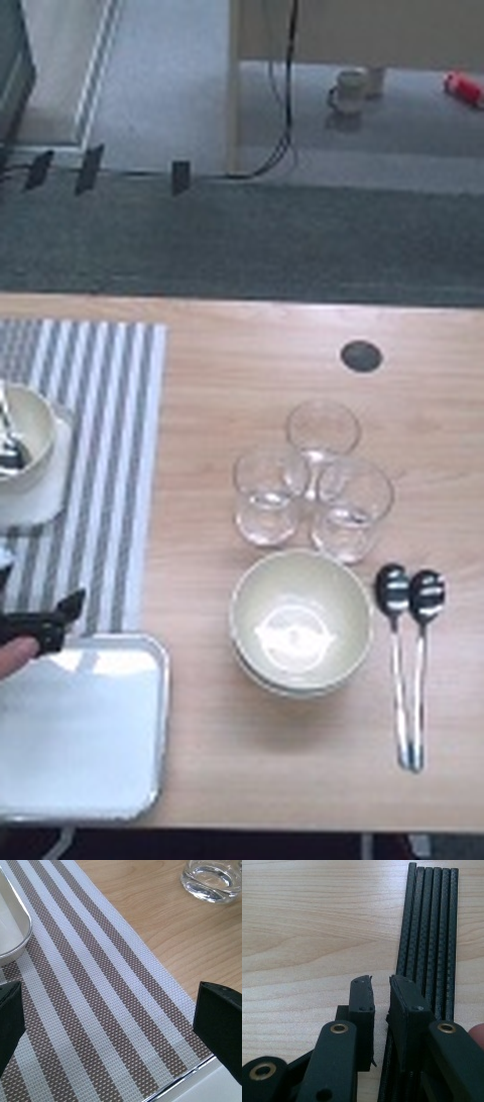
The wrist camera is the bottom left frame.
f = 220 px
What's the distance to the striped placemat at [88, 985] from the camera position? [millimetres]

Roughly 160 mm from the viewpoint.

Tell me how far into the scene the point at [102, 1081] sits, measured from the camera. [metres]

0.127 m, roughly.

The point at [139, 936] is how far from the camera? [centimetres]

19.9 cm.

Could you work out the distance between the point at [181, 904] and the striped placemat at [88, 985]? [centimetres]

Roughly 14.1 cm in a straight line.

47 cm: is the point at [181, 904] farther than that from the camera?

No.

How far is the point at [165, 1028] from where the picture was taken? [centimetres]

I'd say 15.5 cm.

